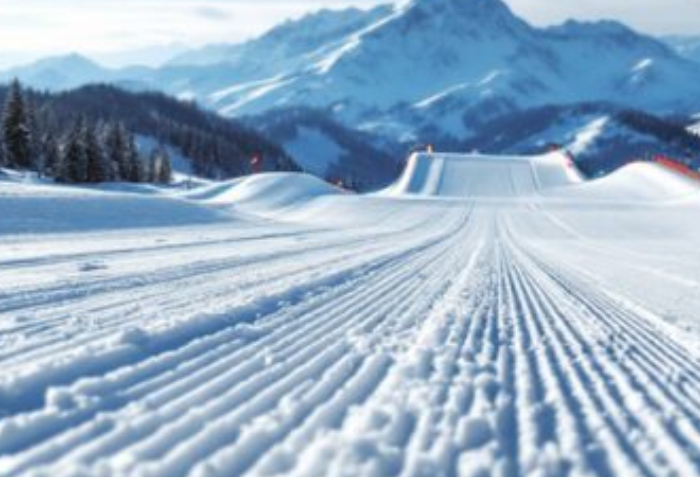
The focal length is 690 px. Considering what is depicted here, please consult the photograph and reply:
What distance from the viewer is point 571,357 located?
5642 millimetres

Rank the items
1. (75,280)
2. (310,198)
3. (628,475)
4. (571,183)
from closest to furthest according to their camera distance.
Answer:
(628,475)
(75,280)
(310,198)
(571,183)

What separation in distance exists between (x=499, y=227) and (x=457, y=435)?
20091 millimetres

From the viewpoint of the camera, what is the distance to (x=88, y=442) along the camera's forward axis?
12.5 ft

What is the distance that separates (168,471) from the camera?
3410 mm

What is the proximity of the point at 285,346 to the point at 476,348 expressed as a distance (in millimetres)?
1644

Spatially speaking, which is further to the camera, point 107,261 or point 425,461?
point 107,261

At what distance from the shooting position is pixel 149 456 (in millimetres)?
3609

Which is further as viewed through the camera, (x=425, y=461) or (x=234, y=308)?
(x=234, y=308)

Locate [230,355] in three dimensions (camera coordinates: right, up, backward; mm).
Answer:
(-865, -914, -5663)

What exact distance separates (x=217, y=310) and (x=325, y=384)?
2803 mm

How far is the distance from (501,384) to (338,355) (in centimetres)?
145

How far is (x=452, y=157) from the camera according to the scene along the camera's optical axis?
6186 cm

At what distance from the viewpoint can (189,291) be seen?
870 cm

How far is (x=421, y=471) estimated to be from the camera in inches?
132

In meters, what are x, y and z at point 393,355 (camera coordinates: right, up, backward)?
(0.41, -0.96, -5.70)

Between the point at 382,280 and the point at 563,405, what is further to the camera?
the point at 382,280

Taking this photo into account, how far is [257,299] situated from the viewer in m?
8.13

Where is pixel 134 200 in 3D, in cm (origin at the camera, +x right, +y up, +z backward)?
(-669, 125, -2418)

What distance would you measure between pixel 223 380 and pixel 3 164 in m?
55.2

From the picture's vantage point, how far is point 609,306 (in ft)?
26.8

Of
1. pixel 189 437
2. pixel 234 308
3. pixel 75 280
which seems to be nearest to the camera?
pixel 189 437

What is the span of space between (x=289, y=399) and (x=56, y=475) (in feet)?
4.72
